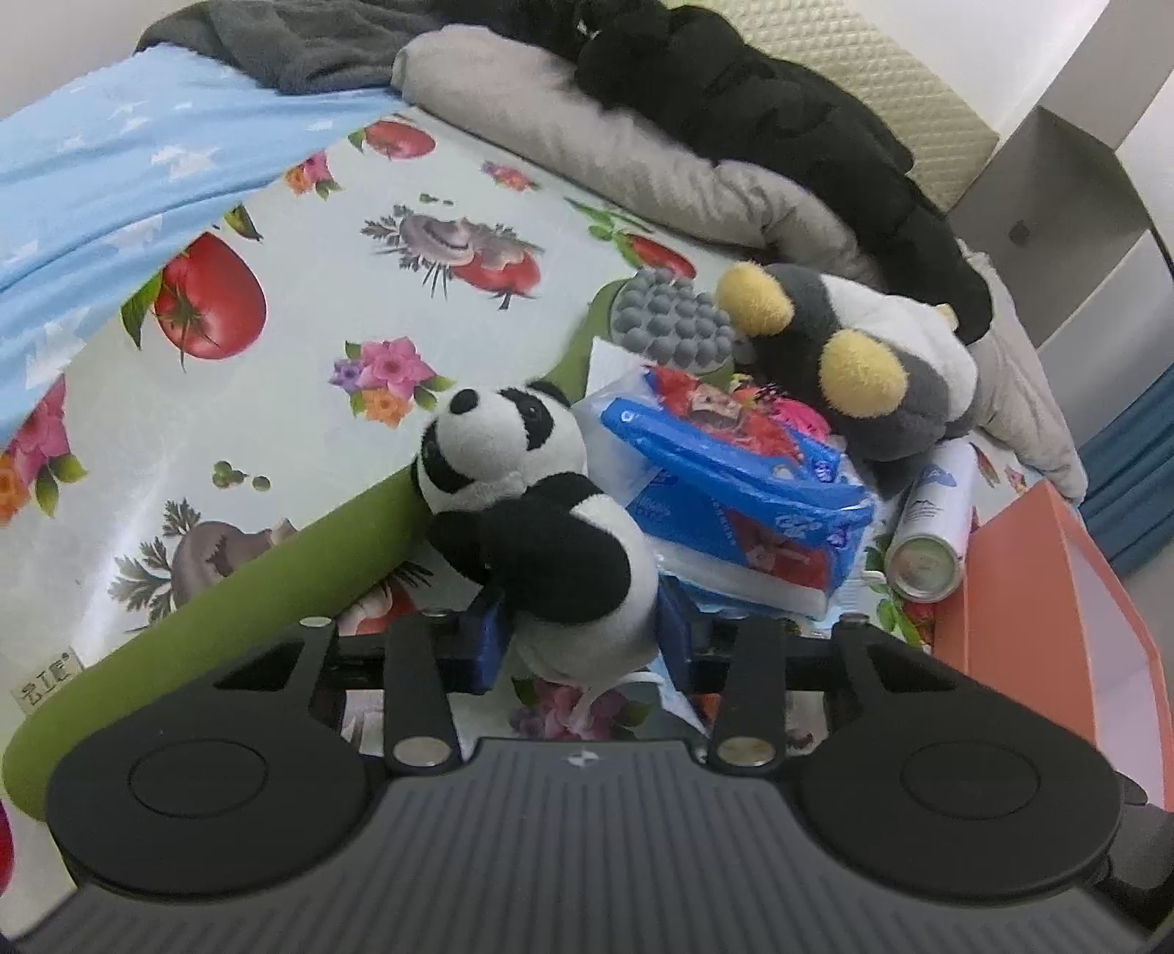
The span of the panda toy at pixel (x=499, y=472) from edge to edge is 0.05 m.
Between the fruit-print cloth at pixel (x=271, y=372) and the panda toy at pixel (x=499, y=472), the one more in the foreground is the panda toy.
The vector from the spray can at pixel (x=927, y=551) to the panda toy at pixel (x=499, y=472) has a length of 0.32 m.
